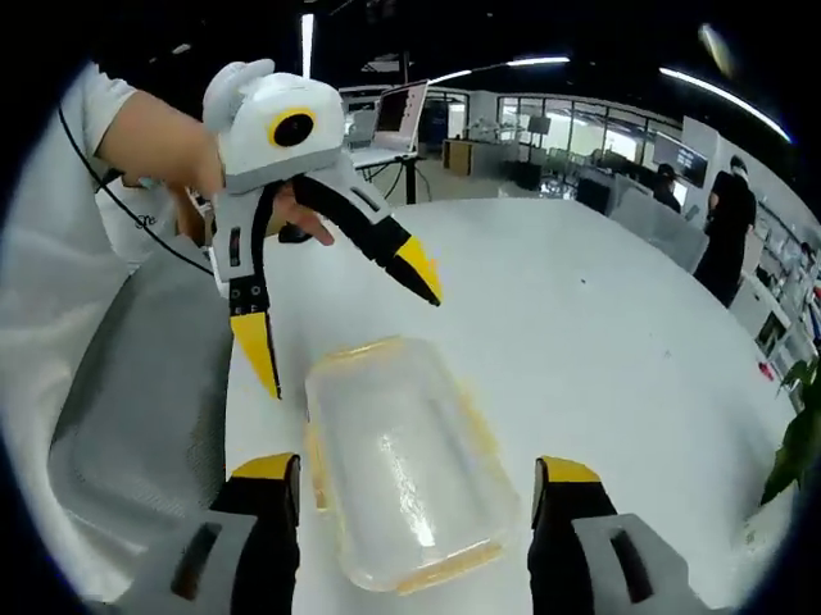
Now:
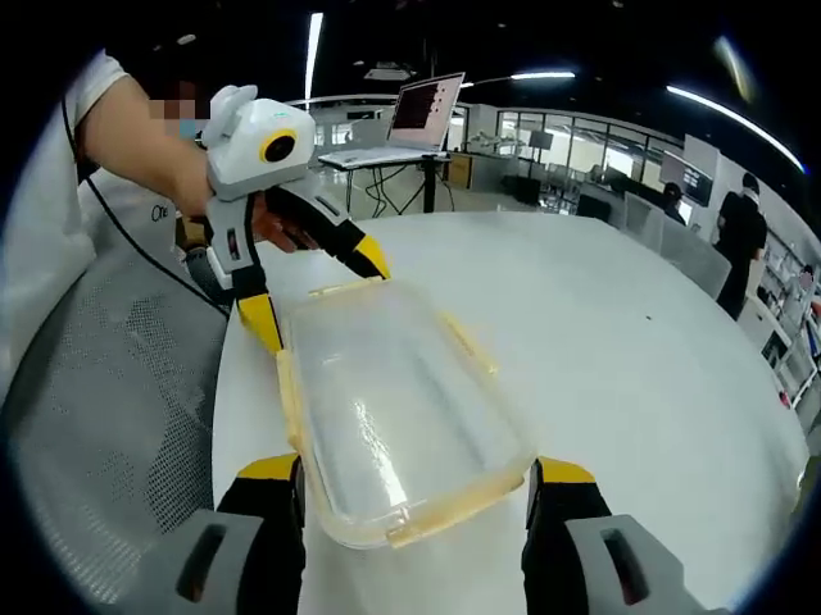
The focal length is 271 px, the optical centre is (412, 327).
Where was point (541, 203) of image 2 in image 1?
[543, 187]
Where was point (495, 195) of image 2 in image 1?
[496, 181]
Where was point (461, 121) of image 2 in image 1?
[462, 107]
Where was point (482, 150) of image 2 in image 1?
[482, 137]
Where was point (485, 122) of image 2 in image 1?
[485, 108]
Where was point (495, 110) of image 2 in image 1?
[495, 96]
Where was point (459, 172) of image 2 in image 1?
[459, 160]
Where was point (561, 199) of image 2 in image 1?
[563, 183]
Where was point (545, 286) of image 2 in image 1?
[484, 258]
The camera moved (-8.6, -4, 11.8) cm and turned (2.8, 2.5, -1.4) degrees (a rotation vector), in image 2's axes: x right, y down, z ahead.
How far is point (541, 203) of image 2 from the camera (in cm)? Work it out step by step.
Match in image 1: (543, 187)
Lens distortion: too large to triangulate
Estimated depth ≈ 396.9 cm
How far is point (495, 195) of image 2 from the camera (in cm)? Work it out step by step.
Match in image 1: (496, 181)
Lens distortion: too large to triangulate
Estimated depth ≈ 423.3 cm
